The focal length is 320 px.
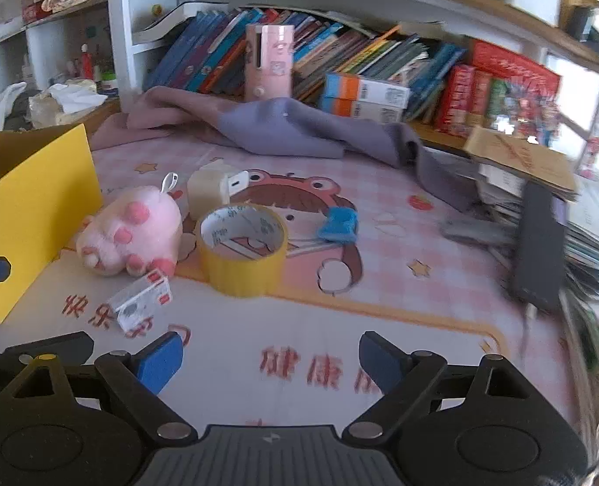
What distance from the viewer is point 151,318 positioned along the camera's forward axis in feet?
0.826

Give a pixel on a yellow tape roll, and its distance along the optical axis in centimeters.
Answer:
(243, 249), 32.7 centimeters

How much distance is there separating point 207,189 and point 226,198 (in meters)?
0.024

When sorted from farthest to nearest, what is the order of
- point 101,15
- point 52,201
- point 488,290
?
point 101,15, point 488,290, point 52,201

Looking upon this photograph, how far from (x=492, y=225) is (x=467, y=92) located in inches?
12.77

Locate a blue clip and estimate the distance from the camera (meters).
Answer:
(338, 226), 0.341 meters

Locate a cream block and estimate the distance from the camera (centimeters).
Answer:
(210,188), 32.8 centimeters

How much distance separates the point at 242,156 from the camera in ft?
1.582

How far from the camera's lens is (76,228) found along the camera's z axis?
0.320m

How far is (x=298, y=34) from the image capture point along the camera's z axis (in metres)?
0.511

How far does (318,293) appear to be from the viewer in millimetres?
292

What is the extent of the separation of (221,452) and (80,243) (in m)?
0.286

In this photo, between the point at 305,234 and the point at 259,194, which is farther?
the point at 259,194

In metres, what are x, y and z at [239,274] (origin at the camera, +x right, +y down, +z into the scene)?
(-0.049, 0.026, 0.264)

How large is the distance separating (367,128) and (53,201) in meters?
0.447

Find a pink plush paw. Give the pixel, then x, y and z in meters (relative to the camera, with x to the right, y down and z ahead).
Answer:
[126, 236], at (-0.148, -0.007, 0.252)

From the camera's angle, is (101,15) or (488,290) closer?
(488,290)

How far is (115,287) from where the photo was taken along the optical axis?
0.272 metres

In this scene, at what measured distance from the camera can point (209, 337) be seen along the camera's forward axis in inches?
9.67

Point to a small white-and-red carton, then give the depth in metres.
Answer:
(142,302), 0.239 metres

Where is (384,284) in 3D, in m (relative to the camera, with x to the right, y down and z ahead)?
(0.083, 0.040, 0.308)

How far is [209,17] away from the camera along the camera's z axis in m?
0.518
